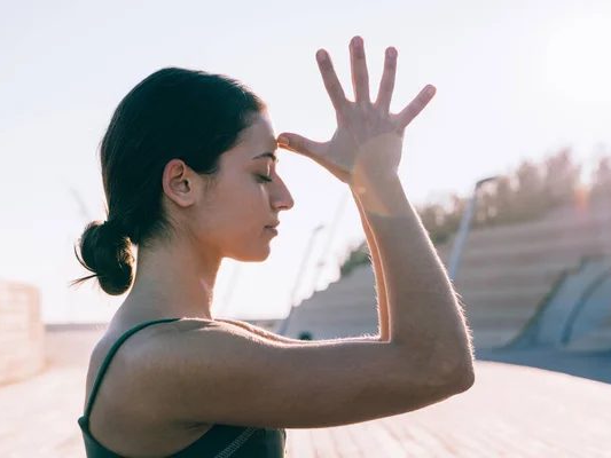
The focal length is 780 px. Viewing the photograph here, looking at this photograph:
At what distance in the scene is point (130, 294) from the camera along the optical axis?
172 centimetres

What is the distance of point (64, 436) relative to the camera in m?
9.91

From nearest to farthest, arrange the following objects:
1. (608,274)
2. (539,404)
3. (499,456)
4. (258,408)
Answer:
(258,408)
(499,456)
(539,404)
(608,274)

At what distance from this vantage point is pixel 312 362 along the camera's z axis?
4.77 ft

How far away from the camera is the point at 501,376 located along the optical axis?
19.2m

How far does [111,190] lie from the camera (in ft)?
5.86

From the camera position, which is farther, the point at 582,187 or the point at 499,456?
the point at 582,187

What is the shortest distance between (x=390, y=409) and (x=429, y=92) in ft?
2.20

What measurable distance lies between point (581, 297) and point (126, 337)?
35.0 metres

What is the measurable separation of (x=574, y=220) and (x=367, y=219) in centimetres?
3732

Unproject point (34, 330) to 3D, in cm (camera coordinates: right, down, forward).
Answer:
(-827, 310, 2387)

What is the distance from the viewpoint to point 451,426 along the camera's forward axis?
10.3 meters

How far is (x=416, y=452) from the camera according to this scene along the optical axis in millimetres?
8057

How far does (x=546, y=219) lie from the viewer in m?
38.8

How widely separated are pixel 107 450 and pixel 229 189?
1.98 feet

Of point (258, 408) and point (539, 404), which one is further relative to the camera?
point (539, 404)

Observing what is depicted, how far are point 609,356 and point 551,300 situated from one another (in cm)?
793

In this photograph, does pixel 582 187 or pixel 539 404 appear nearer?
pixel 539 404

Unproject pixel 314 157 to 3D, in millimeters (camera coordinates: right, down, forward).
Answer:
(20, -155, 1691)

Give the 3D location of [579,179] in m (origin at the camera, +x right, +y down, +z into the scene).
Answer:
(13.80, -2.51, 39.37)

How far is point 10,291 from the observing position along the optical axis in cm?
2092

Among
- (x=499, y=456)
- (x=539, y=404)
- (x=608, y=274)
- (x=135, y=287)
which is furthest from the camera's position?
(x=608, y=274)

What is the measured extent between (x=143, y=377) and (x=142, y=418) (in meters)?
0.11
